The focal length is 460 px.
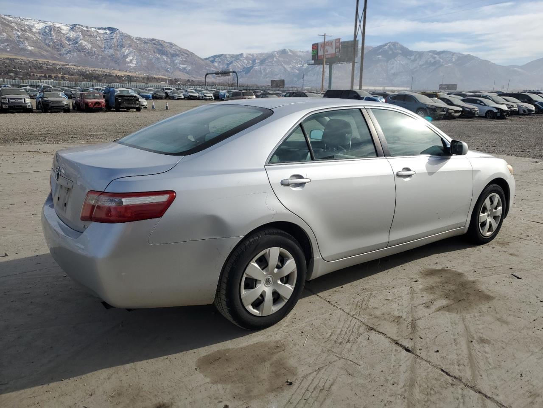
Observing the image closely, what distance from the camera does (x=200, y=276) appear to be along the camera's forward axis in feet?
9.52

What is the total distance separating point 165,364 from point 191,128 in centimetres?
176

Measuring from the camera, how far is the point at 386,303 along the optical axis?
3.72 meters

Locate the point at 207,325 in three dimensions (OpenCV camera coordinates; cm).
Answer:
(-47, 90, 338)

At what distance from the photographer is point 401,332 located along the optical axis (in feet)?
10.8

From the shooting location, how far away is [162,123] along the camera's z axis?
407 cm

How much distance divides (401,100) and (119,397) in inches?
1071

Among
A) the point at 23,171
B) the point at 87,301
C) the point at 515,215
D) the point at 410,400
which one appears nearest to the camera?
the point at 410,400

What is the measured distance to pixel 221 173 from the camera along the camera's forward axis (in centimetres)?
297

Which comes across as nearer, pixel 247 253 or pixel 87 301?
pixel 247 253

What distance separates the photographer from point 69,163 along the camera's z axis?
316cm

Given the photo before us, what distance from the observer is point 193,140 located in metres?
3.31

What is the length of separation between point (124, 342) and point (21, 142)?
42.0 feet

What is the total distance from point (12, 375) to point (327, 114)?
9.36ft

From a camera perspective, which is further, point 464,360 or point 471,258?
point 471,258

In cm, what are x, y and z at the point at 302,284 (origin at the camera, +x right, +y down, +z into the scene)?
(23, 60, 340)

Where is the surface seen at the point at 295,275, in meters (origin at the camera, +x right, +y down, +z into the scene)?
(0.18, 0.52, 3.34)

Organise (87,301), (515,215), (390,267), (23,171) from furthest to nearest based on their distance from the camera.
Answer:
(23,171) → (515,215) → (390,267) → (87,301)

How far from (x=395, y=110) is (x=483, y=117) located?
30935 mm

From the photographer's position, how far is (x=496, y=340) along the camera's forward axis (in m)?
3.19

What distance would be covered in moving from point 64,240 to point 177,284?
2.64ft

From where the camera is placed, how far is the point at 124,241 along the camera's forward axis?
8.70 ft
